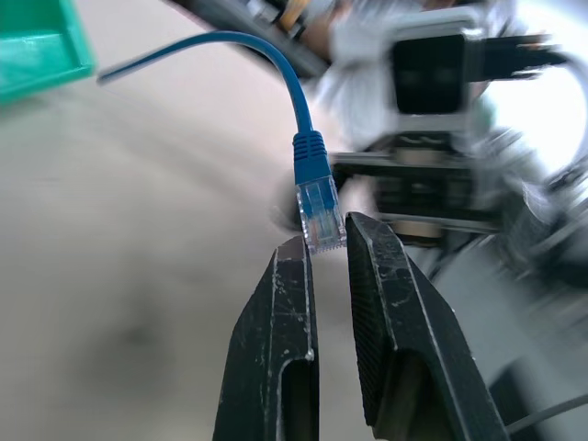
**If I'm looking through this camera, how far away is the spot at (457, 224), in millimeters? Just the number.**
180

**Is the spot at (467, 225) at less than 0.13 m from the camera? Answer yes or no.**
no

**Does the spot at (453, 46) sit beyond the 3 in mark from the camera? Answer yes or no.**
yes

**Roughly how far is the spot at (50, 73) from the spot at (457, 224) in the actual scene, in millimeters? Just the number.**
238

